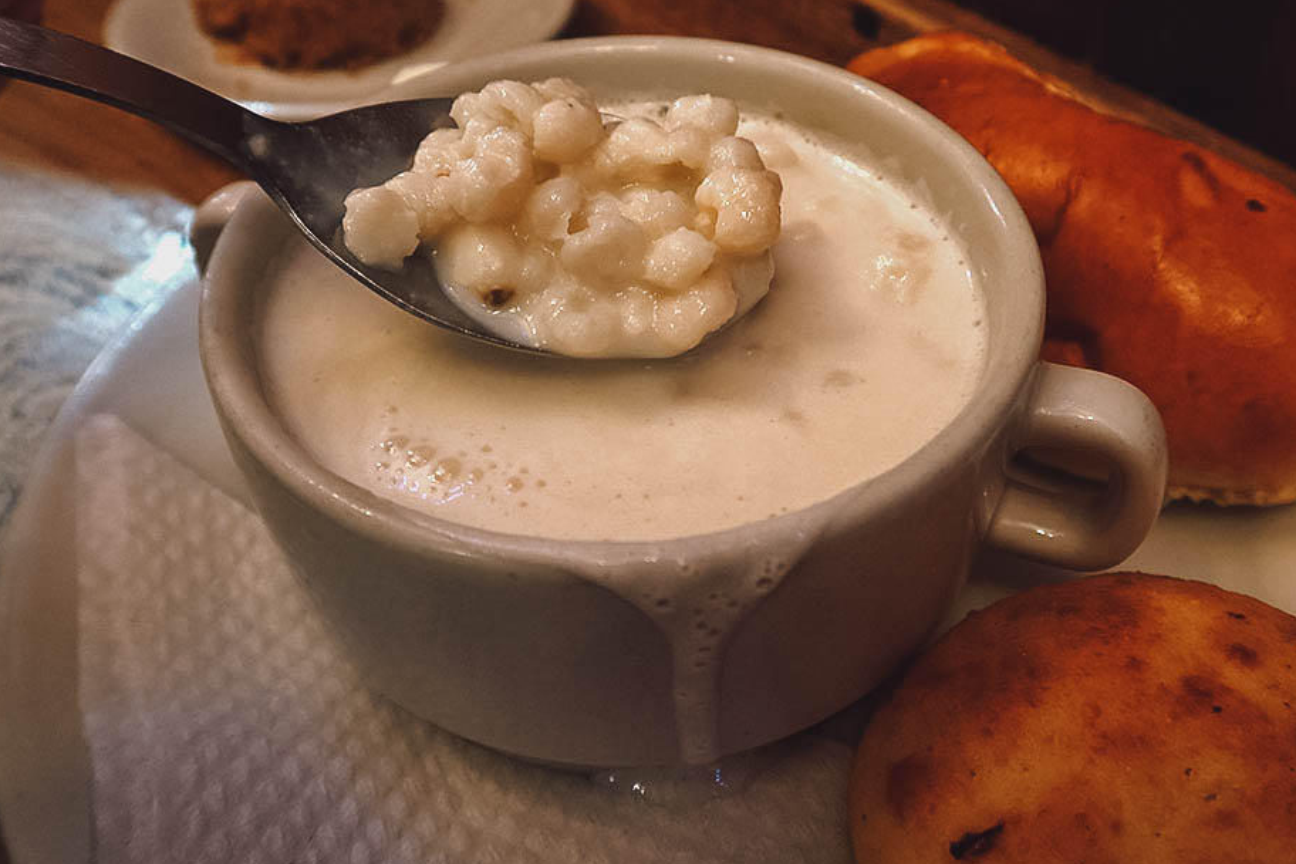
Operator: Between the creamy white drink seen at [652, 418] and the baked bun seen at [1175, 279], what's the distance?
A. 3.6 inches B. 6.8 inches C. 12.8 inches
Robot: A
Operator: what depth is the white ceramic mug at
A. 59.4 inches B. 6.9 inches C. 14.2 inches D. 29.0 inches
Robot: B
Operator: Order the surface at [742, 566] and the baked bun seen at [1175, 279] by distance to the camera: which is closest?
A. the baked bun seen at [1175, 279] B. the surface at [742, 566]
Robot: B
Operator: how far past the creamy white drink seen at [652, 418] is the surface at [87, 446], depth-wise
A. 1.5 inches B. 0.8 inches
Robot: A
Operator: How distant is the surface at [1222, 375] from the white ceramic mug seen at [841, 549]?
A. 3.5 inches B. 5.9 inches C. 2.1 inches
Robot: A
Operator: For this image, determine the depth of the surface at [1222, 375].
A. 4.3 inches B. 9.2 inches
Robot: B
